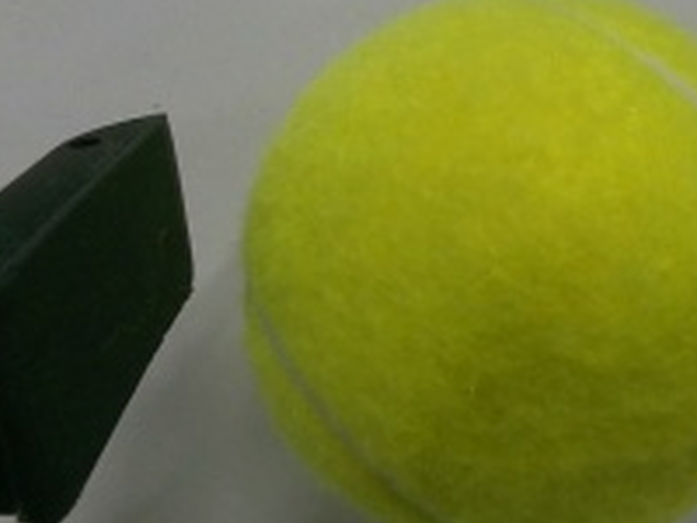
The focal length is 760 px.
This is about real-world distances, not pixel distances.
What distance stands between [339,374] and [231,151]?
6.0cm

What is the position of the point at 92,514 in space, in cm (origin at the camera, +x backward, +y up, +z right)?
(-11.4, -3.5, -3.5)

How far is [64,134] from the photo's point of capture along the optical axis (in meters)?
0.128

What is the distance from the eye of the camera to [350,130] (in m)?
0.078

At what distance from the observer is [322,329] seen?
7.8cm

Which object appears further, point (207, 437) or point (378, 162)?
point (207, 437)

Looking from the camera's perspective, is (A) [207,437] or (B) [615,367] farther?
(A) [207,437]

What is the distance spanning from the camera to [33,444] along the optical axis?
0.071m

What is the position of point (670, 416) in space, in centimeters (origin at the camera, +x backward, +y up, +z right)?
(-7.2, -1.5, 3.2)

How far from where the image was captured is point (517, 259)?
69 mm

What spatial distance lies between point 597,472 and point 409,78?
44 millimetres

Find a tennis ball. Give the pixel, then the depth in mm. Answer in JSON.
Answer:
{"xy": [527, 277], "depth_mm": 69}

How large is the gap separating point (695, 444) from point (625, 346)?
15 mm

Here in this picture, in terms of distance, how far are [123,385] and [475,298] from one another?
39 millimetres

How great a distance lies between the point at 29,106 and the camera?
129mm

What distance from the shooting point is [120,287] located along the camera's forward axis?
0.275 ft

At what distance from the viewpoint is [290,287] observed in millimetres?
80
